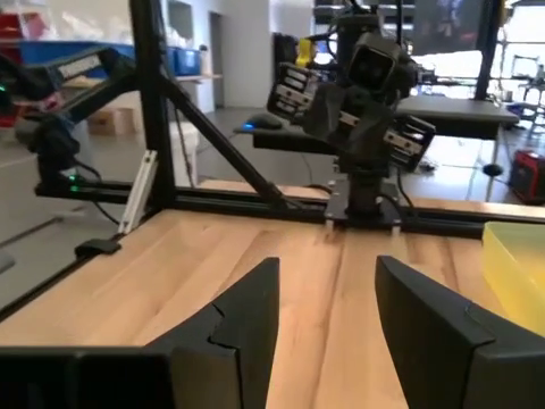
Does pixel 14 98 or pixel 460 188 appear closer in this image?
pixel 14 98

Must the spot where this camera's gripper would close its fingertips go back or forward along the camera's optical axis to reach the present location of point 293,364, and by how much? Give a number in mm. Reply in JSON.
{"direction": "forward", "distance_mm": 222}

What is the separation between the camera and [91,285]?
44.9 cm

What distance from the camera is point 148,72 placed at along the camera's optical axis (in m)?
0.608

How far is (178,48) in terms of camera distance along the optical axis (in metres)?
2.815

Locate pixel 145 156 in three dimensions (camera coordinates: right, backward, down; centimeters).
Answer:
(-21.8, -65.1, -8.4)

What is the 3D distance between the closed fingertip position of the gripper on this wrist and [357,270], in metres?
0.390

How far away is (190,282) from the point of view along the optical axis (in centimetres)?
45.5

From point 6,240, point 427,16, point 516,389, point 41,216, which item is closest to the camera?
point 516,389

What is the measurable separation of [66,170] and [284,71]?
21.55 inches

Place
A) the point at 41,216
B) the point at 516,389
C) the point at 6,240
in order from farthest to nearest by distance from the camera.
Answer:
the point at 41,216 → the point at 6,240 → the point at 516,389

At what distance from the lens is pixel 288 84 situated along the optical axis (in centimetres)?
41.4

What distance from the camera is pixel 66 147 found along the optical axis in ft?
2.382

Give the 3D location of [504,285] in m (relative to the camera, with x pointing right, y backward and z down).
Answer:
(0.265, -0.398, 0.093)

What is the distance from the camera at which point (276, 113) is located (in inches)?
16.78

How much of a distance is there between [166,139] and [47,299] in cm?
32.0

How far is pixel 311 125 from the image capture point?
1.329 ft

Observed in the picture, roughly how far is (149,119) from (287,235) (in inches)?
12.06

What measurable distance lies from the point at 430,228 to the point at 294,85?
0.332 meters

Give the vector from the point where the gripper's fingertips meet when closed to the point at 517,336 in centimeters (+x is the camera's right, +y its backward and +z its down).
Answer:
(2.3, 5.0, 0.3)

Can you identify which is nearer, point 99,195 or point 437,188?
point 99,195

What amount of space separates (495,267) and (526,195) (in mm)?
3033

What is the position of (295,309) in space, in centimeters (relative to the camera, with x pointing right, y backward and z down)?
(2.6, -40.4, 11.6)

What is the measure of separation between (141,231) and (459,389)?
1.911ft

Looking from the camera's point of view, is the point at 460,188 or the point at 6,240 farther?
the point at 460,188

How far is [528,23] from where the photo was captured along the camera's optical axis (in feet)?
12.995

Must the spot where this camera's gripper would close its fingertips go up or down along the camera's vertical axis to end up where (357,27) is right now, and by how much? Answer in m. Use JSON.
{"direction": "up", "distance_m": 0.230}
